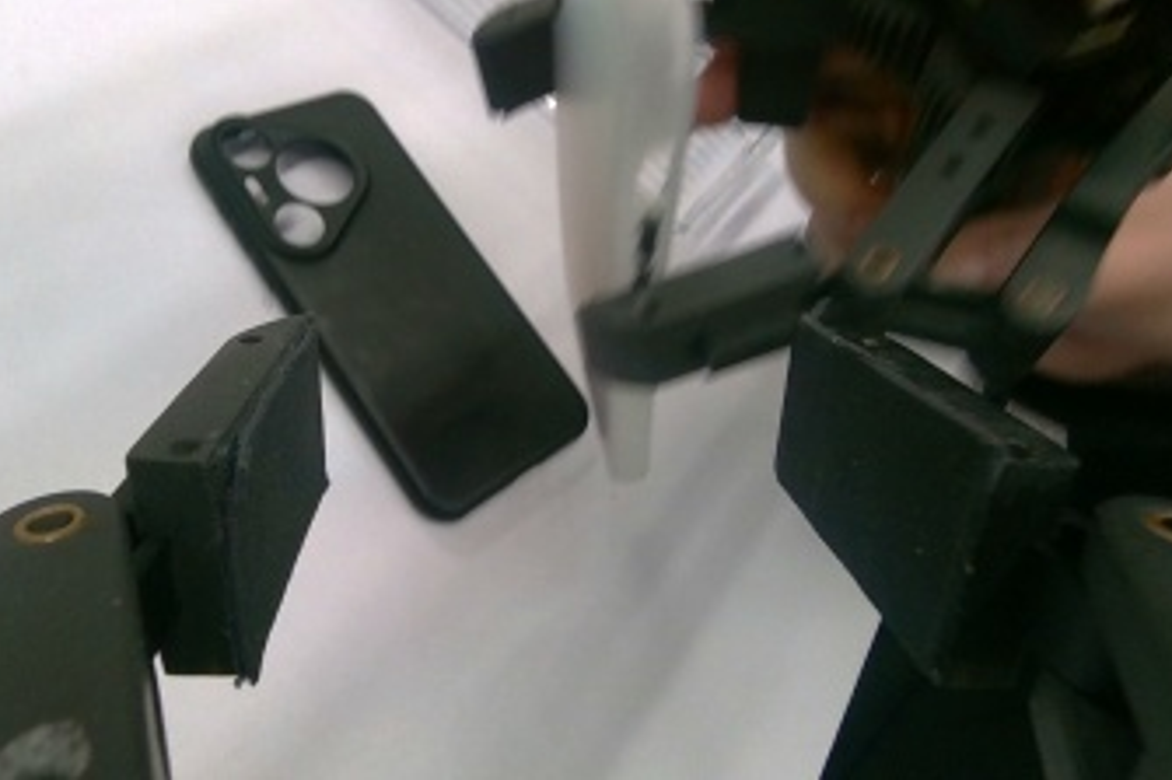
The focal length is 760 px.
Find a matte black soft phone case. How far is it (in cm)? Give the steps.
Pixel: (463, 396)
Endpoints: (273, 113), (514, 474)
Apparent size = √((514 - 273)² + (474 - 113)²) = 434 px
Real size ≈ 16.0 cm
Distance from the camera = focal length · real size / apparent size = 760 · 16.0 / 434 = 28.0 cm
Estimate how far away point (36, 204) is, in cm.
24.5
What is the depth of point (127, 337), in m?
0.237
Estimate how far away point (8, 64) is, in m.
0.263
